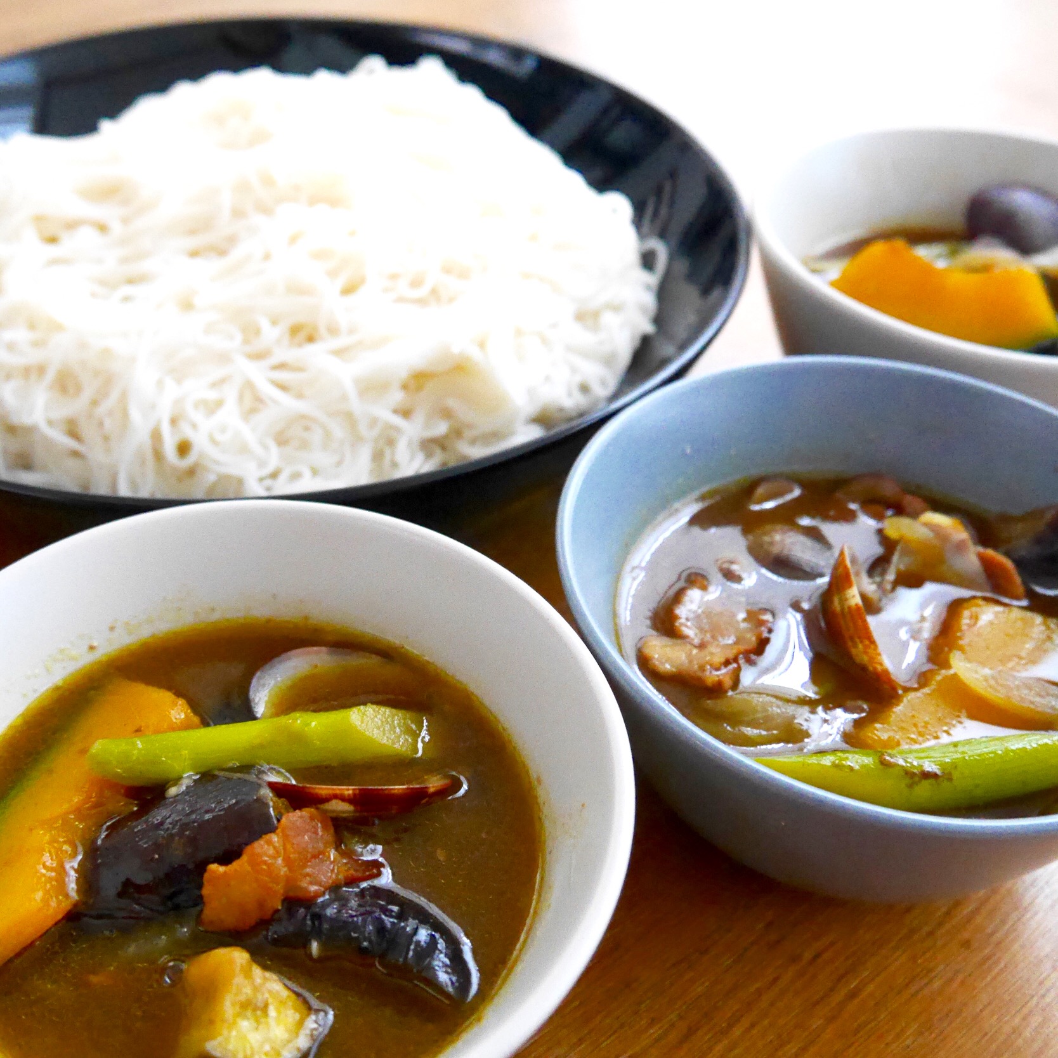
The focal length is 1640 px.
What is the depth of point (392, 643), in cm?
33.6
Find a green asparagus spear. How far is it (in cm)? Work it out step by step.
Pixel: (262, 744)
Edge pixels: (88, 763), (424, 728)
Size in the image = √((424 − 88)² + (763 − 728)²) = 338 px
Real size ≈ 6.3 cm
Depth = focal length × real size / size in the image = 1640 × 6.3 / 338 = 30.6 cm
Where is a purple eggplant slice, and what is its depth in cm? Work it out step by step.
Pixel: (383, 932)
Edge pixels: (281, 907), (476, 964)
Size in the image = √((476 − 281)² + (964 − 907)²) = 203 px
Real size ≈ 3.5 cm
Depth = focal length × real size / size in the image = 1640 × 3.5 / 203 = 28.3 cm
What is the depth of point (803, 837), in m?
0.306
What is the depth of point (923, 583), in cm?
37.6
